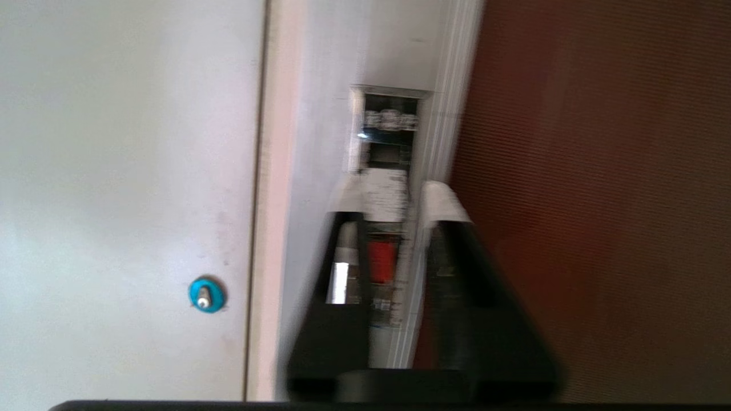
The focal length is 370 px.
How far does the camera sit from the spot at x=630, y=93 in centimetres? Reply in plain English.
19.9 centimeters, roughly.
Say the depth of the spot at x=626, y=175. [centimetres] Reply in plain English.
21.1 centimeters.
Find the real distance, not the image one, between the spot at x=662, y=176 and the spot at x=524, y=32. [centimetres] Reply in plain English.
Best guess: 11.5 centimeters.
